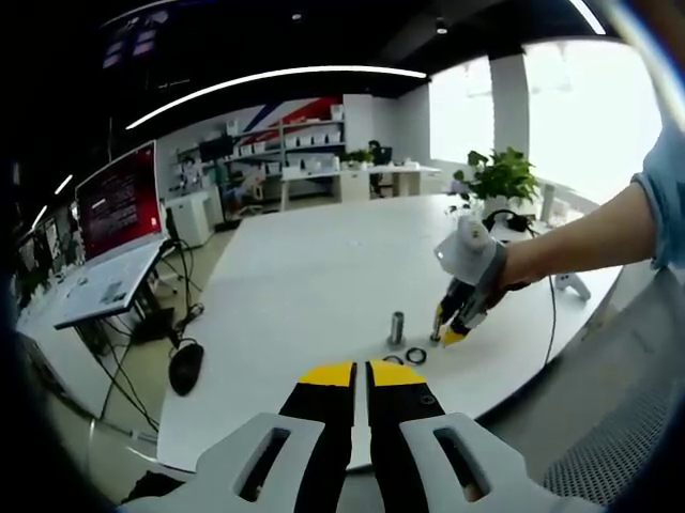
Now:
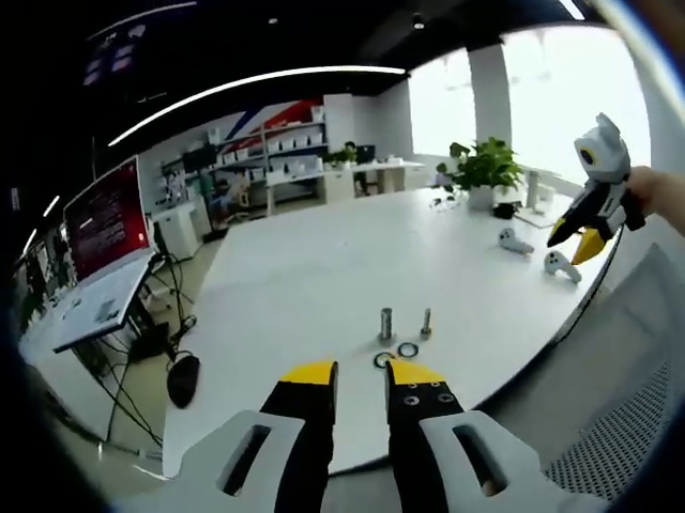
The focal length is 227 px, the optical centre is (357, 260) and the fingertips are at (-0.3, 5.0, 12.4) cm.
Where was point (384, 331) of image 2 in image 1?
[394, 335]
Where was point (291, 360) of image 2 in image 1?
[302, 359]
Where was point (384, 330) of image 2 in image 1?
[394, 334]
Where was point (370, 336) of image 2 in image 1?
[380, 338]
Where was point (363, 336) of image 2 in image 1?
[372, 338]
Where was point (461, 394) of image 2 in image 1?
[463, 404]
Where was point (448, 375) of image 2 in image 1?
[451, 384]
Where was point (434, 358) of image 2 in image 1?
[440, 366]
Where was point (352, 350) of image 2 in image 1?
[361, 351]
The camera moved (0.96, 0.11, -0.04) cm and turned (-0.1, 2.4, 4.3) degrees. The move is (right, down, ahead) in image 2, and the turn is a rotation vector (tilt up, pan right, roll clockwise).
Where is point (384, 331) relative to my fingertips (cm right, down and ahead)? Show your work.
Match in image 1: (394, 335)
Lens distortion: small
Corrected for the turn = (394, 335) rotated by (0.1, -2.4, -4.3) degrees = (390, 331)
Disparity in x = 390 - 384 = 6 px, too small to triangulate
Estimated depth: about 35.0 cm
Right of the camera: about 4.4 cm
Down from the camera: about 11.4 cm
Offset = (right, down, depth) - fingertips = (4.4, 11.4, 35.0) - (-0.3, 5.0, 12.4) = (4.7, 6.4, 22.6) cm
Between the fingers? no
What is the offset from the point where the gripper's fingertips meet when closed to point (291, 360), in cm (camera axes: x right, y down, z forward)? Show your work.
Match in image 1: (302, 359)
Lens distortion: small
Corrected for the turn = (302, 359) rotated by (0.1, -2.4, -4.3) degrees = (300, 364)
Disparity in x = 300 - 291 = 9 px, too small to triangulate
Estimated depth: about 34.1 cm
Right of the camera: about -10.9 cm
Down from the camera: about 16.7 cm
Offset = (right, down, depth) - fingertips = (-10.9, 16.7, 34.1) - (-0.3, 5.0, 12.4) = (-10.6, 11.7, 21.7) cm
Between the fingers? no
